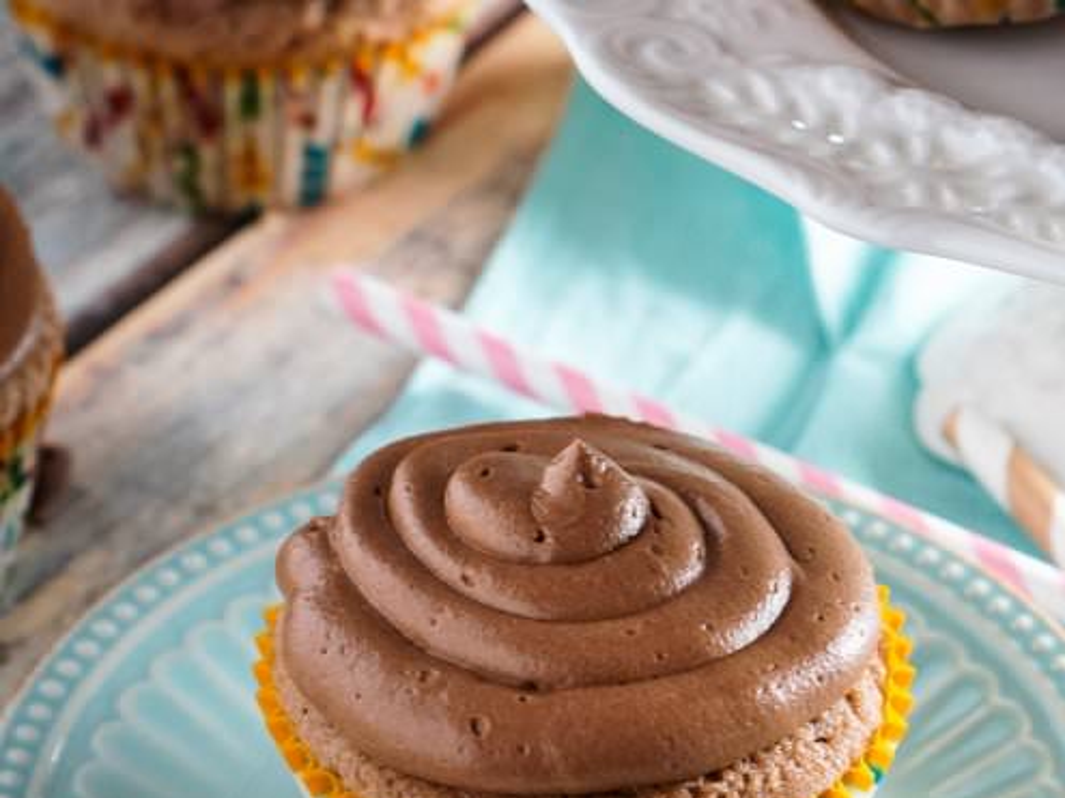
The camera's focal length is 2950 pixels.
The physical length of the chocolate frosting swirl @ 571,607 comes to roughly 6.3cm.
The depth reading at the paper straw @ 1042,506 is 41.0cm.
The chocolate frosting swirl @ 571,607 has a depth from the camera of 31.1cm.
